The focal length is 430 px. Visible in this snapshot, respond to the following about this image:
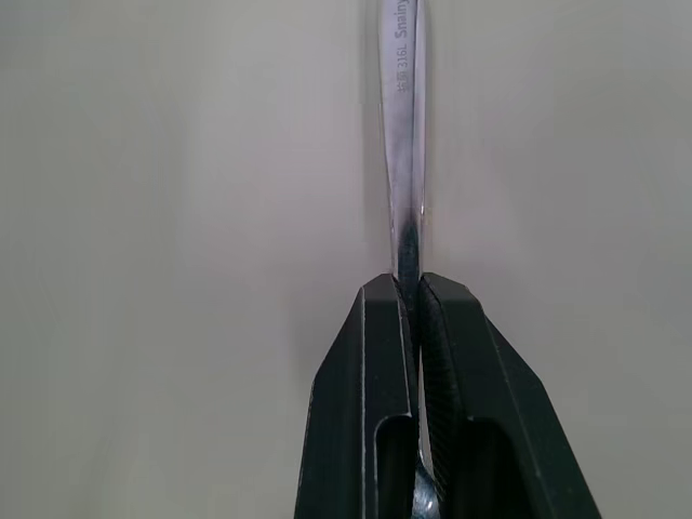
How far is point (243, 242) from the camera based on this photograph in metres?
0.115

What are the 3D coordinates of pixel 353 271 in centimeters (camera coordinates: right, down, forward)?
(0.3, 0.3, 10.8)

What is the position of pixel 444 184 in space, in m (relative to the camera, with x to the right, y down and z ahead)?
(0.026, -0.019, 0.108)

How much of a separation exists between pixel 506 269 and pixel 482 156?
0.030 m

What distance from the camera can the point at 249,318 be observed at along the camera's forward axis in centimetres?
11.1

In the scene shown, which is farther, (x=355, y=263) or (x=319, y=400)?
(x=355, y=263)

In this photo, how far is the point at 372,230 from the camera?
0.108 meters

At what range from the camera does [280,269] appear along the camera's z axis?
0.367 ft

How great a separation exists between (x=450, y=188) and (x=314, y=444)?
2.86 inches

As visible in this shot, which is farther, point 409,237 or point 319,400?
point 409,237

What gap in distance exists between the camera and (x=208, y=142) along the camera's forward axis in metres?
0.123

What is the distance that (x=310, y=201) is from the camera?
11.4 cm

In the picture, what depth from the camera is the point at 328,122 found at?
4.60 inches

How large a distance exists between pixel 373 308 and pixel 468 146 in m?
0.058

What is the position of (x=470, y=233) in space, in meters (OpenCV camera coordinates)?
(0.032, -0.006, 0.106)

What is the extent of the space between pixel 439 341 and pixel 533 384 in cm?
1.5

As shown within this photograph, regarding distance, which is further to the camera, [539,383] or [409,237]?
[409,237]

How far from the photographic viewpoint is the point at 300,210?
0.374 ft

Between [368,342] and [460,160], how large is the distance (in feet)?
0.202

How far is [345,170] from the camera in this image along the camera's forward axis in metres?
0.113
